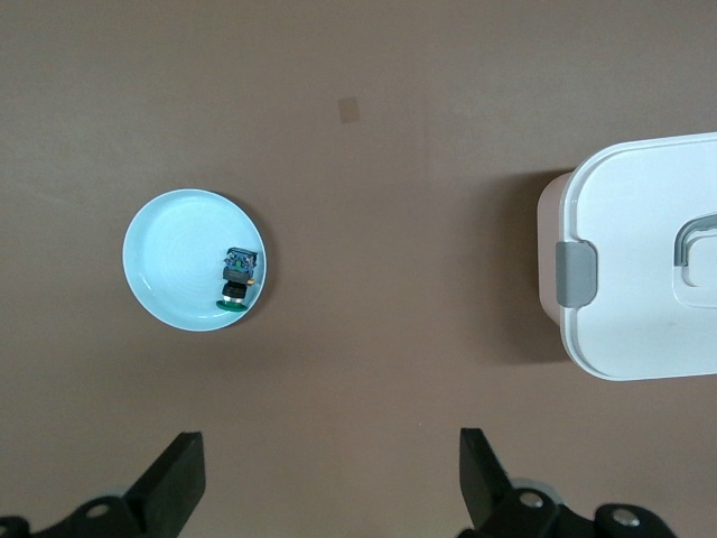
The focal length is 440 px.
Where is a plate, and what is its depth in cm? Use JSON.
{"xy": [180, 235], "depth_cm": 56.8}
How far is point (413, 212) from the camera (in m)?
0.561
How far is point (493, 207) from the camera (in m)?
0.559
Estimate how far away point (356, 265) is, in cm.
57.4
